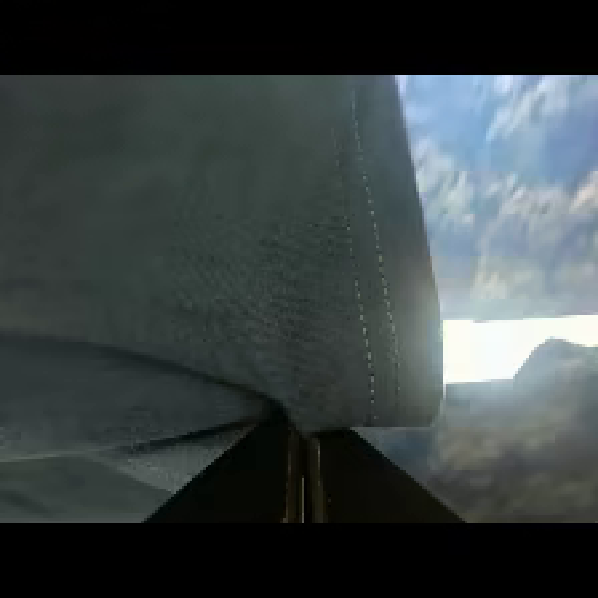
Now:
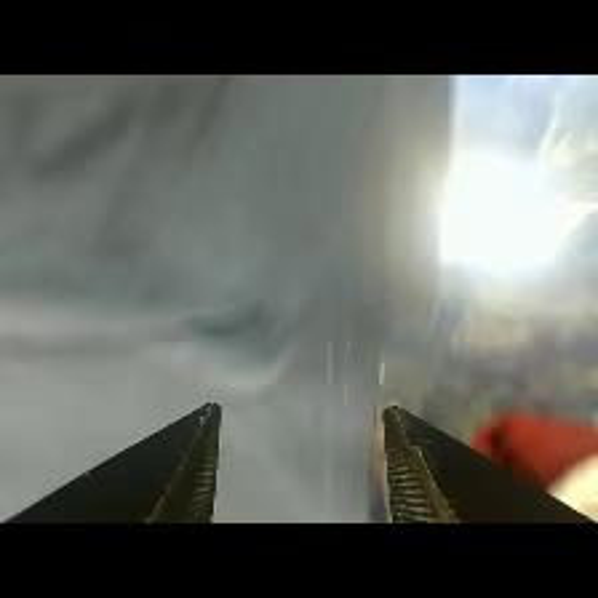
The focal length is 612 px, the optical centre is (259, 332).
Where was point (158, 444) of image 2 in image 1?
on the gripper
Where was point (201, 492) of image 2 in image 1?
on the gripper
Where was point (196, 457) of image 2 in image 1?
on the gripper
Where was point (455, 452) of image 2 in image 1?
on the gripper
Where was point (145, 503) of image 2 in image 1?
on the gripper
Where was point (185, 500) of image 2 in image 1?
on the gripper
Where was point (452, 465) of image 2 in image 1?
on the gripper
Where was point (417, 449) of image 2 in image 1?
on the gripper
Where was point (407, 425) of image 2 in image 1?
on the gripper
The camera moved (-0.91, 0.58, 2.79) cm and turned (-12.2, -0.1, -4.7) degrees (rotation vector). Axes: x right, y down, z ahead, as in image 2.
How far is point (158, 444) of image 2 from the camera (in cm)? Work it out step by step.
Same point in image 1: it moves with the camera, so can't triangulate
Depth by eye ≈ 13.5 cm
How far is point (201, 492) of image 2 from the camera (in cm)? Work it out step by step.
Same point in image 1: it moves with the camera, so can't triangulate
Depth by eye ≈ 14.8 cm
